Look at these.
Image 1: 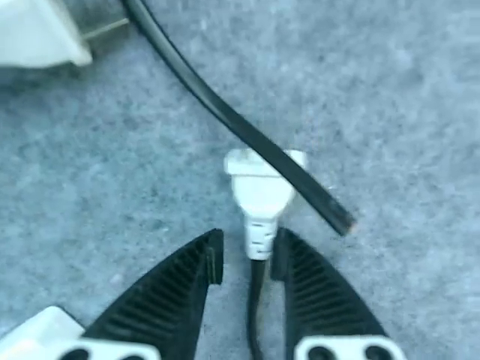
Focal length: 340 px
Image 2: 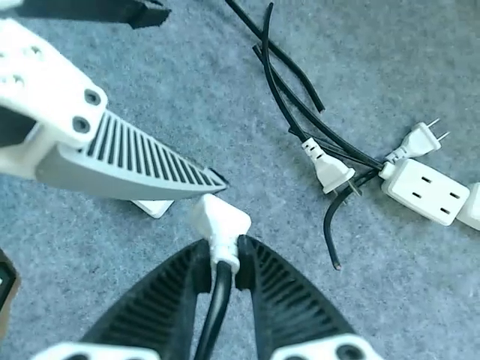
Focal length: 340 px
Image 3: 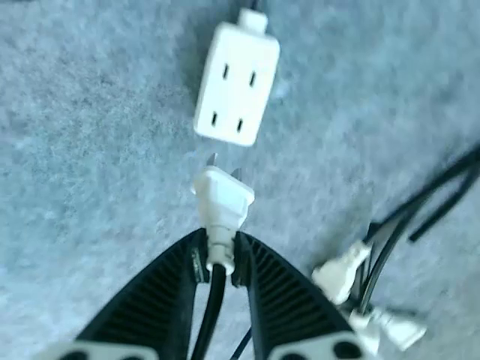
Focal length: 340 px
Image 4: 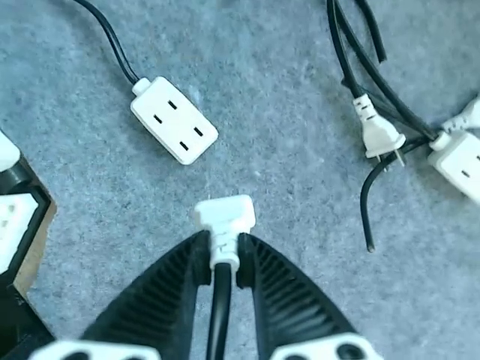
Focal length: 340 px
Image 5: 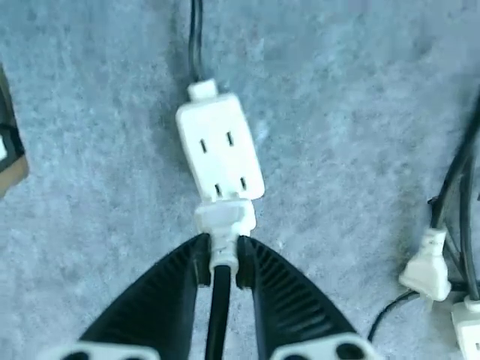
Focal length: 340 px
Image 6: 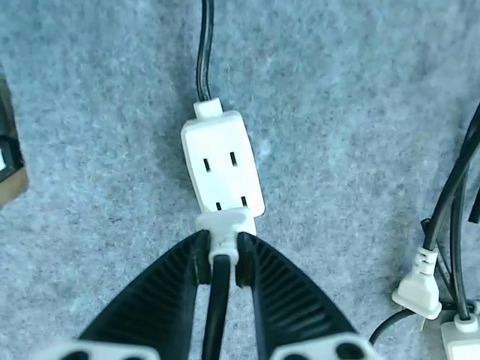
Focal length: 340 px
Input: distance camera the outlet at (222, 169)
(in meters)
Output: 0.149 meters.
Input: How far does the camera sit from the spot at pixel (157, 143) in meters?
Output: 0.160 meters.
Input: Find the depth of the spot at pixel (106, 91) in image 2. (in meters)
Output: 0.240 meters.
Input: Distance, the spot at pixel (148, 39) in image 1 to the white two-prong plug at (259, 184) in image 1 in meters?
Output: 0.055 meters.
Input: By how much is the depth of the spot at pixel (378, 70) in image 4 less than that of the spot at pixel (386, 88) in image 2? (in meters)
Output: 0.043 meters.
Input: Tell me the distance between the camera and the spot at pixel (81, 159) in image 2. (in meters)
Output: 0.101 meters.
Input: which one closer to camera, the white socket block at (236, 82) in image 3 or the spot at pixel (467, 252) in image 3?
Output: The white socket block at (236, 82) in image 3.
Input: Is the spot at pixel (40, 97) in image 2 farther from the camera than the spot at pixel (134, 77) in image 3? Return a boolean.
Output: False
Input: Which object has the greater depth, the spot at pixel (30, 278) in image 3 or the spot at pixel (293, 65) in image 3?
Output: The spot at pixel (30, 278) in image 3.
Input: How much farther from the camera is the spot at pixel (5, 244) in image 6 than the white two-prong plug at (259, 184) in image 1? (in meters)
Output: 0.065 meters.
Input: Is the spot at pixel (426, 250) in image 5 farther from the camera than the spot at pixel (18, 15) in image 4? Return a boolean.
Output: False
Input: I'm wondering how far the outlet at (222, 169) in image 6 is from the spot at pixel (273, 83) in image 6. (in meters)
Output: 0.047 meters.
